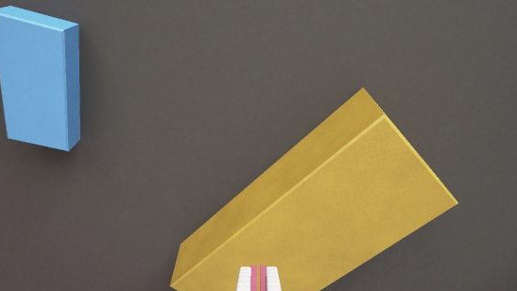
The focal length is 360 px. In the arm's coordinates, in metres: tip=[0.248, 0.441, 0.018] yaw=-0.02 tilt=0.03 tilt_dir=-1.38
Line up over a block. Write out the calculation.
Block: at (315, 212)
Going straight down, the gripper lands at: (257, 168)
Gap right in the image ≈ 0.026 m
Gap up in the image ≈ -0.003 m
Image right, in the arm's axes = (cos(yaw), sin(yaw)) = (cos(-0.02), sin(-0.02)) = (1.000, -0.020)
Image up, in the arm's axes = (-sin(yaw), cos(yaw)) = (0.020, 1.000)
Move = gap right × image right + gap up × image up = 0.026 × (1.000, -0.020) + (-0.003) × (0.020, 1.000) = (0.026, -0.004) m
Goal = tip + move = (0.248, 0.441) + (0.026, -0.004) = (0.274, 0.437) m
Distance to move = √(0.026² + (-0.004)²) = 0.026 m
Lined up before moving (within 0.02 m)? 0.026 ≥ 0.02, so no
